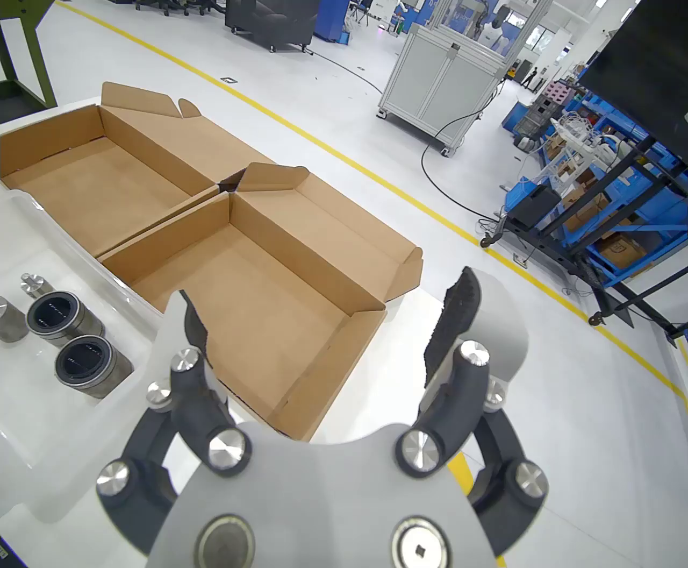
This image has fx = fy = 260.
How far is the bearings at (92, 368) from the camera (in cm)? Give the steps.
True size ≈ 6.5 cm
Edges: (67, 343), (113, 389)
Apparent size = √((113 - 67)² + (389 - 343)²) = 65 px
Distance = focal length × true size / apparent size = 260 × 6.5 / 65 = 26.0 cm
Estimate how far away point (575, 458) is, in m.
1.127
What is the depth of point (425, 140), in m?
2.871
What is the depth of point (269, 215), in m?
0.430
